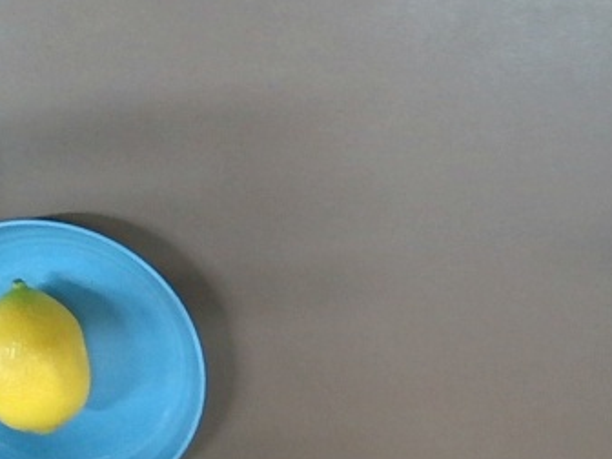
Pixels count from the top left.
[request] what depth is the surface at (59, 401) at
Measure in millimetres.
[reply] 406 mm, roughly.
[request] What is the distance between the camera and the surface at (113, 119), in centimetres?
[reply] It's 42.6 cm away.
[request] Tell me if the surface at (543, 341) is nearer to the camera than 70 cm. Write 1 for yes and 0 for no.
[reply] 1
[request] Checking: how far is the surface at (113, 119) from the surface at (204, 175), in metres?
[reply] Roughly 0.063 m in a straight line.
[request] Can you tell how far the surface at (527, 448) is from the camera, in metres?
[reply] Somewhere near 0.469 m.
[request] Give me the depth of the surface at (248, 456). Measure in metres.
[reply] Its depth is about 0.478 m.
